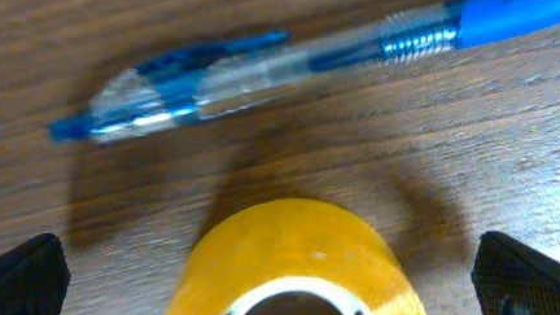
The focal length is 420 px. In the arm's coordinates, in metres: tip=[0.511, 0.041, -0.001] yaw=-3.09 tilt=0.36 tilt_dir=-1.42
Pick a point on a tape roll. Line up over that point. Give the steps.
Tape roll: at (293, 246)
Spot straight below the gripper: (271, 254)
Gap right in the image ≈ 0.005 m
Gap up in the image ≈ 0.007 m
Image right, in the arm's axes = (cos(yaw), sin(yaw)) = (cos(-3.09), sin(-3.09)) = (-0.999, -0.052)
Image up, in the arm's axes = (-sin(yaw), cos(yaw)) = (0.052, -0.999)
Move = gap right × image right + gap up × image up = 0.005 × (-0.999, -0.052) + 0.007 × (0.052, -0.999) = (-0.005, -0.007) m
New position = tip + move = (0.511, 0.041) + (-0.005, -0.007) = (0.506, 0.034) m
Distance to move = √((-0.005)² + (-0.007)²) = 0.009 m
Lined up before the move (within 0.02 m)? 0.009 < 0.02, so yes
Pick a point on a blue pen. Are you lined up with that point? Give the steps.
Blue pen: at (213, 79)
Spot straight below the gripper: (271, 254)
Gap right in the image ≈ -0.012 m
Gap up in the image ≈ 0.040 m
Image right, in the arm's axes = (cos(yaw), sin(yaw)) = (cos(-3.09), sin(-3.09)) = (-0.999, -0.052)
Image up, in the arm's axes = (-sin(yaw), cos(yaw)) = (0.052, -0.999)
Move = gap right × image right + gap up × image up = -0.012 × (-0.999, -0.052) + 0.040 × (0.052, -0.999) = (0.014, -0.039) m
New position = tip + move = (0.511, 0.041) + (0.014, -0.039) = (0.525, 0.002) m
Distance to move = √(0.014² + (-0.039)²) = 0.041 m
Lined up (within 0.02 m)? 0.041 ≥ 0.02, so no
